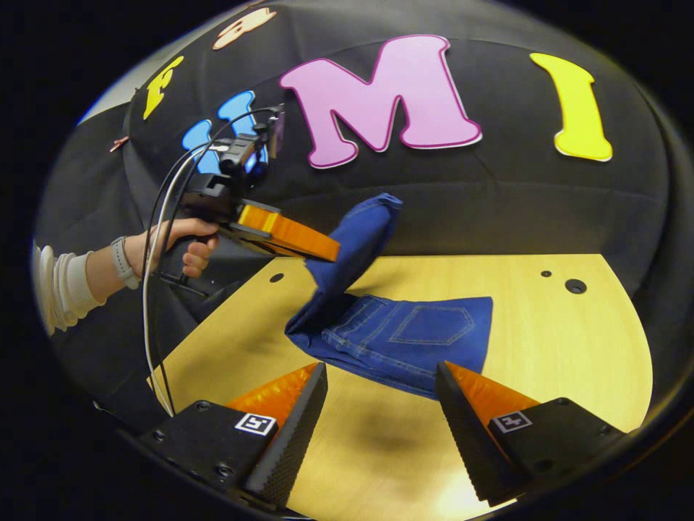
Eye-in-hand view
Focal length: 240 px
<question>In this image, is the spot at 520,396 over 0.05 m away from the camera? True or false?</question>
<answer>true</answer>
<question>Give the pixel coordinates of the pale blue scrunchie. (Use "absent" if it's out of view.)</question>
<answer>absent</answer>
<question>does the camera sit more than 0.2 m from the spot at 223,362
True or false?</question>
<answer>true</answer>
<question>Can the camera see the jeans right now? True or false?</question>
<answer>true</answer>
